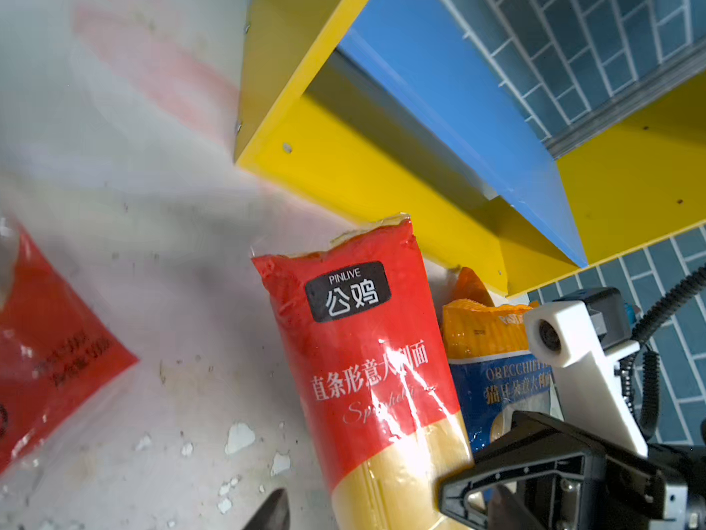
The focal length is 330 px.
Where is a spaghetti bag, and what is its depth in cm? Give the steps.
Position in the image: (351, 300)
Opposite edges: (312, 433), (456, 396)
Size in pixels = √((456 − 312)² + (433 − 396)²) = 149 px
Physical size ≈ 7.6 cm
Distance from the camera = focal length × physical size / size in pixels = 330 × 7.6 / 149 = 16.8 cm
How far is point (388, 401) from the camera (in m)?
0.164
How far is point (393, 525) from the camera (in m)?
0.160
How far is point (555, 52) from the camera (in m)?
0.562
